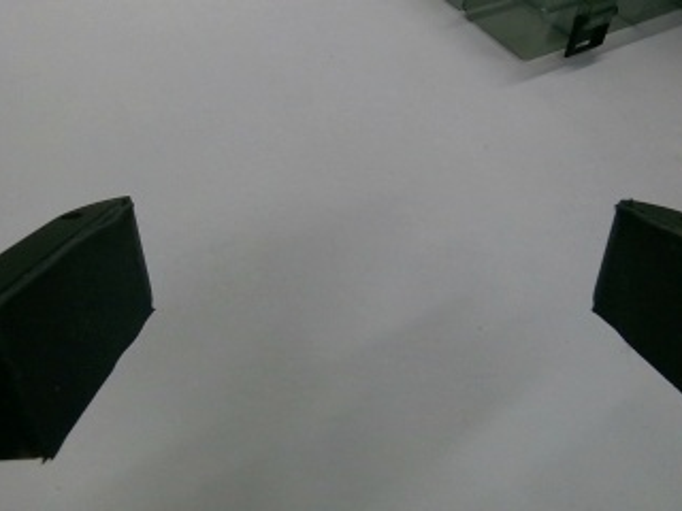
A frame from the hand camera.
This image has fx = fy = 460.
distance camera point [587, 322]
Round it. Don't use digits.
Eighteen centimetres.
Give me the depth of point [499, 373]. Round it. Don't use digits.
Seventeen centimetres.
Along the viewing direction, how far away is point [644, 188]? Round it. Don't use digits.
Twenty-two centimetres.
Is the distance from the camera to point [15, 177] smaller than the distance from the camera to point [497, 441]?
No.
Figure out whether point [561, 207] or point [118, 222] is nearer the camera.
Point [118, 222].
Can you measure point [644, 188] to point [561, 207]? Round it. Don't use digits.
Five centimetres.
